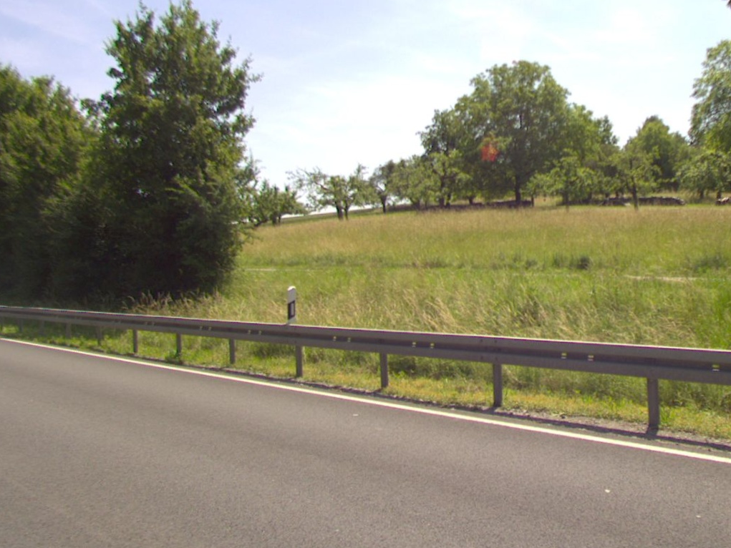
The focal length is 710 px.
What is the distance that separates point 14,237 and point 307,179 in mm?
44134

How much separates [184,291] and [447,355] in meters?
18.1

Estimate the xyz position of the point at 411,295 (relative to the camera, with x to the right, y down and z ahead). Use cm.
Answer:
(105, 45, 1596)

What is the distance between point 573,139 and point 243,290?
1512 inches

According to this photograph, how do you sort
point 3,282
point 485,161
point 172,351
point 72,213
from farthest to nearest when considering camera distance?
point 485,161 > point 3,282 > point 72,213 > point 172,351

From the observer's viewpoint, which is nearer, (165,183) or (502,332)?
(502,332)

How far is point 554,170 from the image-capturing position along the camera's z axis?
51.8 meters

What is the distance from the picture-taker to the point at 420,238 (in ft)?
108

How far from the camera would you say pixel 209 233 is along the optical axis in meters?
23.1

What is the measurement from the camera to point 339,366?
42.2ft

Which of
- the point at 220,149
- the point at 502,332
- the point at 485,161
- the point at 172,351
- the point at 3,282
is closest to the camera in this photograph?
the point at 502,332

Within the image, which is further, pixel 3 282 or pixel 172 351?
pixel 3 282

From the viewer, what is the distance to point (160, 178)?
24791mm

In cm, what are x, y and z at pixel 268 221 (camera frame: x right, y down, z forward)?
(-743, -405, 5764)

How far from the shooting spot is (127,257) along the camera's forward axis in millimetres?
27872

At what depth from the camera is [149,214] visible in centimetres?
2383

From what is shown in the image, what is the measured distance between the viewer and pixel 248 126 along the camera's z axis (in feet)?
90.6

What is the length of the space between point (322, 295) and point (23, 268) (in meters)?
19.4

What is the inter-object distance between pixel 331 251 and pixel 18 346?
16473 millimetres

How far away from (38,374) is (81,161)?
18.8 m

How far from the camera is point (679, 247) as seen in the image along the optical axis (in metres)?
19.7

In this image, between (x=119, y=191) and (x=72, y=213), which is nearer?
(x=119, y=191)

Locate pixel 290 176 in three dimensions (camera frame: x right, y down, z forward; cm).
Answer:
(-748, -979, 7549)
